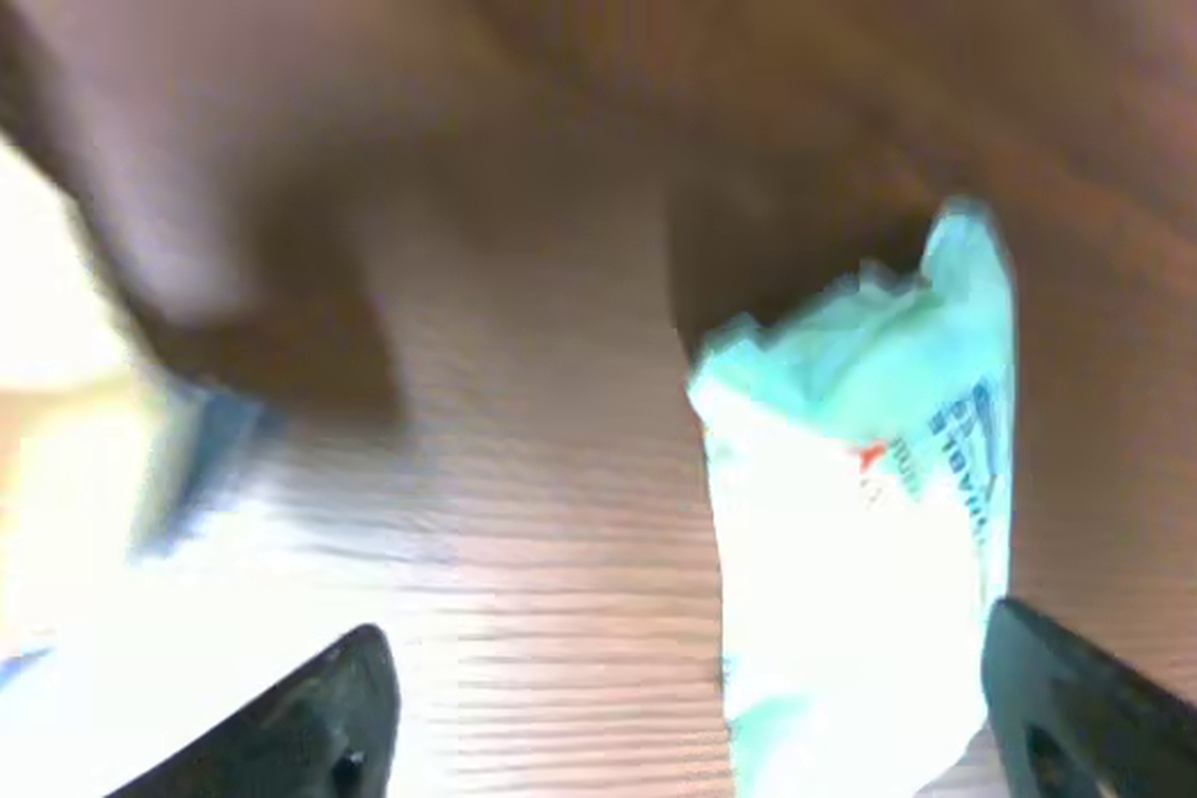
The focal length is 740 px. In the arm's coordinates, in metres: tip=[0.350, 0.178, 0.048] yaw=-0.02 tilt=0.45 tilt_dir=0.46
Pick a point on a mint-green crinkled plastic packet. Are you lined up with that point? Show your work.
Mint-green crinkled plastic packet: pixel (851, 400)
Spot straight below the gripper: (562, 529)
Gap right in the image: about 0.042 m
Gap up in the image: about 0.029 m
Image right, in the arm's axes = (cos(yaw), sin(yaw)) = (cos(-0.02), sin(-0.02)) = (1.000, -0.020)
Image up, in the arm's axes = (-sin(yaw), cos(yaw)) = (0.020, 1.000)
Move = gap right * image right + gap up * image up = 0.042 * (1.000, -0.020) + 0.029 * (0.020, 1.000) = (0.043, 0.028) m
Goal = tip + move = (0.350, 0.178) + (0.043, 0.028) = (0.393, 0.206) m
Length of the move = sqrt(0.043^2 + 0.028^2) = 0.051 m
Lined up (within 0.02 m)? 0.051 >= 0.02, so no
